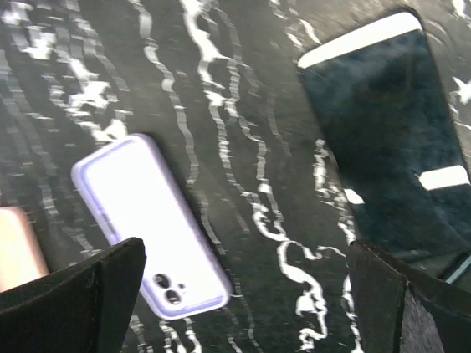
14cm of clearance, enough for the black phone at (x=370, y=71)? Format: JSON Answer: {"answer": true}
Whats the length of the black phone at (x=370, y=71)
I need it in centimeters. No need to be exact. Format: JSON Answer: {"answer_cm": 15}
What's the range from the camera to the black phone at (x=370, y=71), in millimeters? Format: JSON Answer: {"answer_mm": 208}
